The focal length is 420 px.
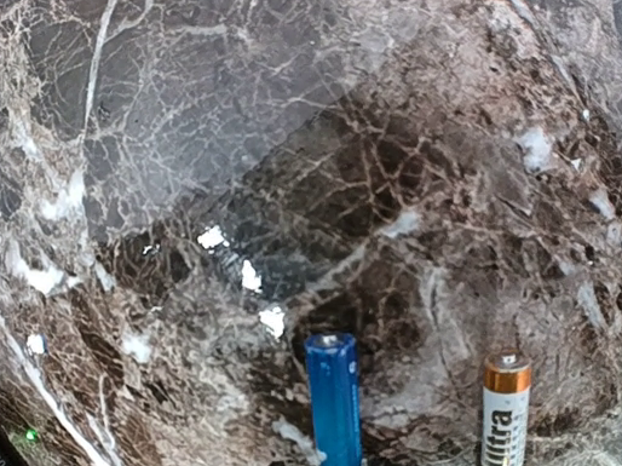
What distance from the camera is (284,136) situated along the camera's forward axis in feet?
0.28

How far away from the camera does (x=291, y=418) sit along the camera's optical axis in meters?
0.09

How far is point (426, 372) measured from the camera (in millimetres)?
85

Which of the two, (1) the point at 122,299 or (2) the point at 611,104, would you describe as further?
(1) the point at 122,299

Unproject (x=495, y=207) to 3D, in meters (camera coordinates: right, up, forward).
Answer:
(0.037, 0.005, 0.078)

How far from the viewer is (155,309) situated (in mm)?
95

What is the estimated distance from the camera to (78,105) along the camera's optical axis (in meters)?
0.09

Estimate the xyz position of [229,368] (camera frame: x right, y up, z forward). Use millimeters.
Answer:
(-19, -32, 93)

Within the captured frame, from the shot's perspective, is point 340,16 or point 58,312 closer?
point 340,16

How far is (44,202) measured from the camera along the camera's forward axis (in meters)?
0.10

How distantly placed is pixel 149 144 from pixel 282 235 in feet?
0.12

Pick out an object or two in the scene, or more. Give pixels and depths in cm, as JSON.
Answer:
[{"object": "blue battery", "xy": [334, 415], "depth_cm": 8.0}, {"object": "dark marble table", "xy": [306, 147], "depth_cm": 8.3}, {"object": "gold battery", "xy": [505, 431], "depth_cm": 7.6}]

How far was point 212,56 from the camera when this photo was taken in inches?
3.32

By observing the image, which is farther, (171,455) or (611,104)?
(171,455)

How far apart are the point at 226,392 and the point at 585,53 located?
11.3 centimetres

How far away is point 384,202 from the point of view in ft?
0.27

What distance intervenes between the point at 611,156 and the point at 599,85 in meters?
0.02

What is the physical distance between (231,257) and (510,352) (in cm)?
6.5
